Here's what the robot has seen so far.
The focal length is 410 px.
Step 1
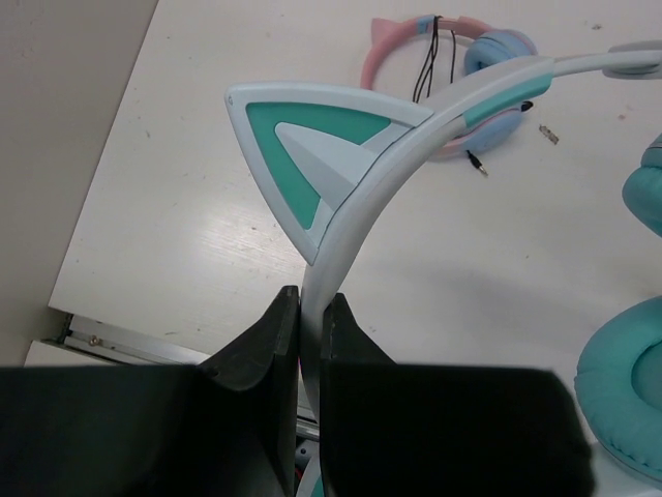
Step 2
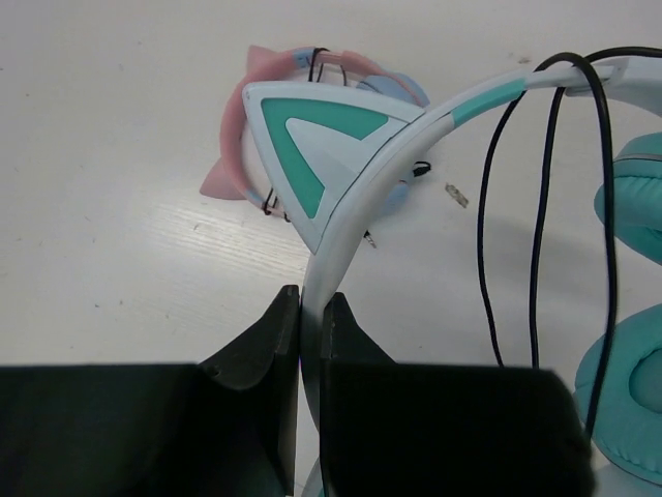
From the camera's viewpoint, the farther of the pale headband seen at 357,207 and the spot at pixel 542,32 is the spot at pixel 542,32.
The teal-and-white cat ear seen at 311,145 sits 0.116 m from the camera.
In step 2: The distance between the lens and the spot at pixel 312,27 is 0.440 m.
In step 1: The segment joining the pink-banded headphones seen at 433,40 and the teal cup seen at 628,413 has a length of 0.501 m.
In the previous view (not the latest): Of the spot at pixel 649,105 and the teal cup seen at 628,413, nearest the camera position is the teal cup seen at 628,413.
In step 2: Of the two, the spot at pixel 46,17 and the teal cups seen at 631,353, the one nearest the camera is the teal cups seen at 631,353.
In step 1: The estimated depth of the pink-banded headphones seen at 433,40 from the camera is 0.523 m.
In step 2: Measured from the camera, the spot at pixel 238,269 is 0.423 m away.
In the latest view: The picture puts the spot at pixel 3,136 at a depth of 0.432 m.
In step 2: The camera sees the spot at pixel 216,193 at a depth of 0.421 m.
